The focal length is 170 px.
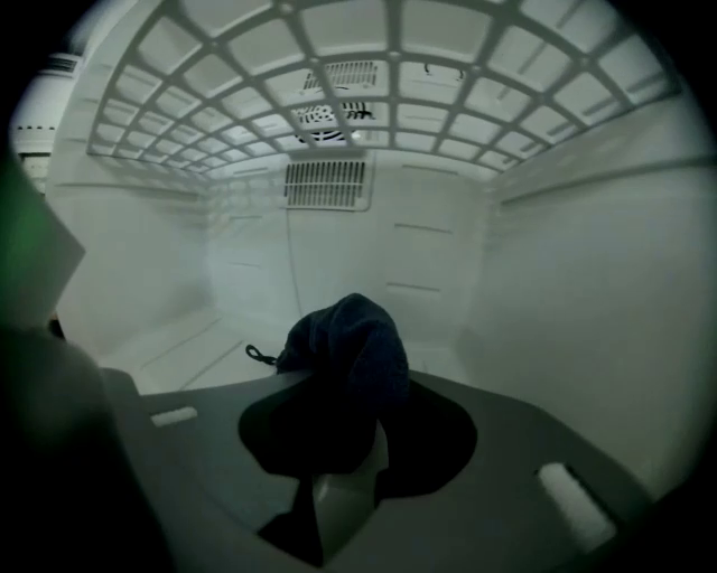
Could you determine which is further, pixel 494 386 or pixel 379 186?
pixel 379 186

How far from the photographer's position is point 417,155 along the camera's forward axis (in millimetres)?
138

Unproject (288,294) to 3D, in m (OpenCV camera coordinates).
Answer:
(-0.085, 0.014, 0.191)

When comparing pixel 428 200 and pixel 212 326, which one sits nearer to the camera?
pixel 428 200

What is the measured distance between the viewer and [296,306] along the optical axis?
19.3 cm

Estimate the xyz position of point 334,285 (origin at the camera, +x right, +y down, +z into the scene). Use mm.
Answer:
(-28, 3, 181)

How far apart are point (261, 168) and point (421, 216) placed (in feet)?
0.64

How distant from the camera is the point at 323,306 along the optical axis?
18.8cm

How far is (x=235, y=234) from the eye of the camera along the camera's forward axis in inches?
7.33

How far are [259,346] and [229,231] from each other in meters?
0.15

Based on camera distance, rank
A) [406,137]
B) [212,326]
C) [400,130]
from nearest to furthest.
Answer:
[400,130], [406,137], [212,326]

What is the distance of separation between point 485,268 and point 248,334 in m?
0.27

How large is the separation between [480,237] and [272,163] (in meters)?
0.24

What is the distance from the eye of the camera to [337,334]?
0.268ft

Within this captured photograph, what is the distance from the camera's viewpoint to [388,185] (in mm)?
151

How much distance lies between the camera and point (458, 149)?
126 mm

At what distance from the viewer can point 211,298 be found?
0.675 feet
